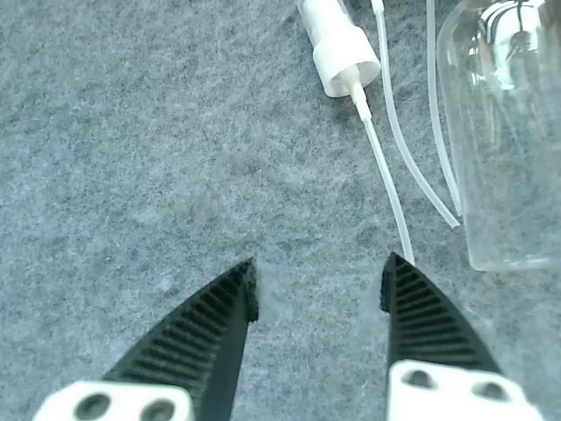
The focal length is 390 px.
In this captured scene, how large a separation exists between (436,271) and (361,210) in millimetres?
36

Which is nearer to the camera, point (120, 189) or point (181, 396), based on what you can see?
point (181, 396)

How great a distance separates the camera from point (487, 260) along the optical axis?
0.148m

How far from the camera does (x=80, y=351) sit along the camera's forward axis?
17.6cm

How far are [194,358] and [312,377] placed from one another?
0.081 m

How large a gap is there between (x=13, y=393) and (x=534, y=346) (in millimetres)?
219

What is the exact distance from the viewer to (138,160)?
0.592 ft

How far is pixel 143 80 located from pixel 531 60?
16.3cm

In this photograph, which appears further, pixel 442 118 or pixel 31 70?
pixel 31 70

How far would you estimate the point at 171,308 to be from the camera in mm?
171

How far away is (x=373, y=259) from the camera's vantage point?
156 millimetres

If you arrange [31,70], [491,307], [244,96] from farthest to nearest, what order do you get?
1. [31,70]
2. [244,96]
3. [491,307]

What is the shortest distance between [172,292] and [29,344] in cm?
7.4

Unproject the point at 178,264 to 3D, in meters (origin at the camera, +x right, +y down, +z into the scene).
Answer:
(-0.044, 0.024, 0.172)

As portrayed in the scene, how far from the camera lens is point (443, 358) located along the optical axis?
8.5 cm

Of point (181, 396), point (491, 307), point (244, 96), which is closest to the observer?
point (181, 396)

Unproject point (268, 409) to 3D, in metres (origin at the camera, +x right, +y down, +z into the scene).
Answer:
(-0.004, 0.079, 0.158)

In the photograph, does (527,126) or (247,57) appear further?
(247,57)

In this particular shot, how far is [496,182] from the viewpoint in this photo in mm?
151

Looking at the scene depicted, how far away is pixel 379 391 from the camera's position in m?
0.151

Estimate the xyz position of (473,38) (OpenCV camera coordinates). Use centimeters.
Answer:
(7.7, -6.8, 15.8)

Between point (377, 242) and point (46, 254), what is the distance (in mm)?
149

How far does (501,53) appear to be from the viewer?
155 millimetres
